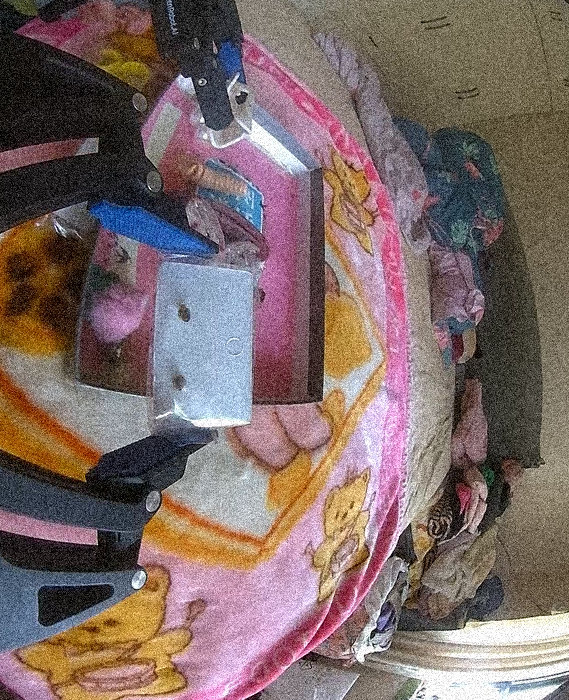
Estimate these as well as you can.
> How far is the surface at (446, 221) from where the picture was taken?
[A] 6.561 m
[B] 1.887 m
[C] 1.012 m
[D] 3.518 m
[C] 1.012 m
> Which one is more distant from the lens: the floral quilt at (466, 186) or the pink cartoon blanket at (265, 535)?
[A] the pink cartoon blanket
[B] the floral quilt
[B] the floral quilt
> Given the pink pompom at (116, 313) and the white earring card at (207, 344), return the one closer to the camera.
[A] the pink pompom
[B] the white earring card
[B] the white earring card
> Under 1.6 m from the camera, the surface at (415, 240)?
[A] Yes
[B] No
[A] Yes
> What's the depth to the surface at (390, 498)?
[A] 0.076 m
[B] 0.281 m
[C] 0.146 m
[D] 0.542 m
[D] 0.542 m
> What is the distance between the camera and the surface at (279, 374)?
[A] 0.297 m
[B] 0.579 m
[A] 0.297 m
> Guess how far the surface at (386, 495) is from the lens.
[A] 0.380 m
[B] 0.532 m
[B] 0.532 m
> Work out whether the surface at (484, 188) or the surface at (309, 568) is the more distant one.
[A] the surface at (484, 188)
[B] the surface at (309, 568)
[A] the surface at (484, 188)
